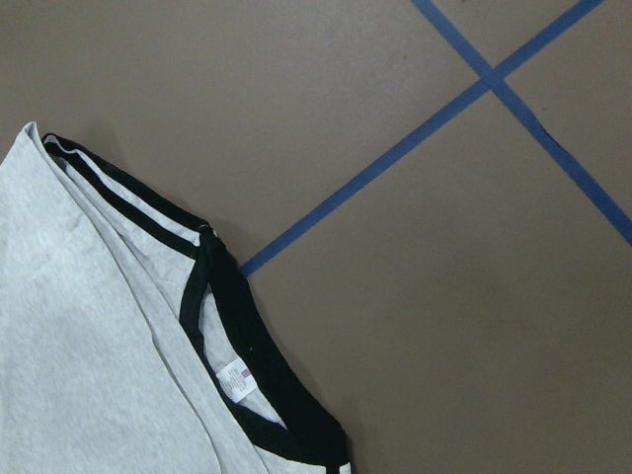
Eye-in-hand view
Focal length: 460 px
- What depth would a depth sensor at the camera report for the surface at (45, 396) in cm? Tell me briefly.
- Looks like 37.6 cm.
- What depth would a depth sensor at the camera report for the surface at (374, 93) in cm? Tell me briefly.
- Looks like 32.7 cm.
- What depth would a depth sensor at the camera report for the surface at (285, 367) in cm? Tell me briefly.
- Looks like 32.5 cm.
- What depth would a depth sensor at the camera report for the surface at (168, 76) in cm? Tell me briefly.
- Looks like 37.5 cm.
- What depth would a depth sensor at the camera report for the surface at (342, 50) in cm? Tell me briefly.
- Looks like 33.7 cm.
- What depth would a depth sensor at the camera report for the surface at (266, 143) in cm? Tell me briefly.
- Looks like 34.6 cm.
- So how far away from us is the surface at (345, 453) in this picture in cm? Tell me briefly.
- The camera is 30.7 cm from the surface at (345, 453).
